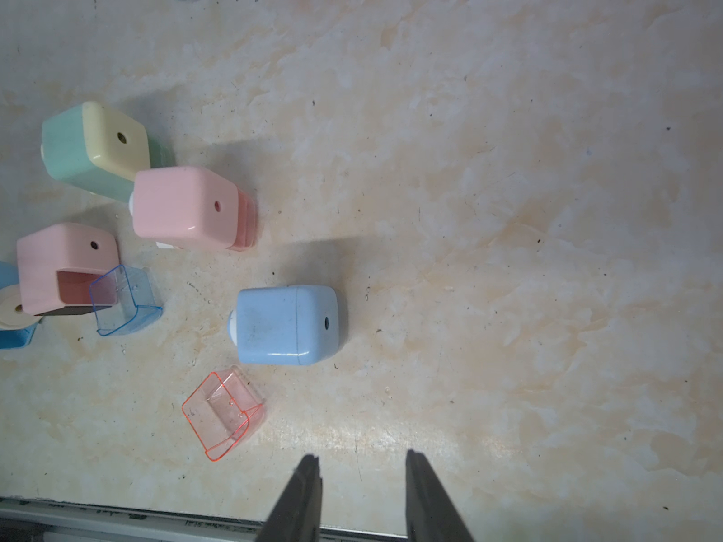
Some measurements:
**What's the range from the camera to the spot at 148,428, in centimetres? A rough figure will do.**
32 cm

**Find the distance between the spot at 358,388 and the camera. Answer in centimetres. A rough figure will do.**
27 cm

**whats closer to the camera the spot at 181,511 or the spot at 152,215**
the spot at 152,215

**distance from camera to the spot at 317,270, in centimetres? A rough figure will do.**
29 cm

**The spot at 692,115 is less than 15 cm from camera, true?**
no

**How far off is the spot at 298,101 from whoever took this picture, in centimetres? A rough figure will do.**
31 cm

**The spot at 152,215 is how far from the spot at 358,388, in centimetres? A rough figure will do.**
22 cm

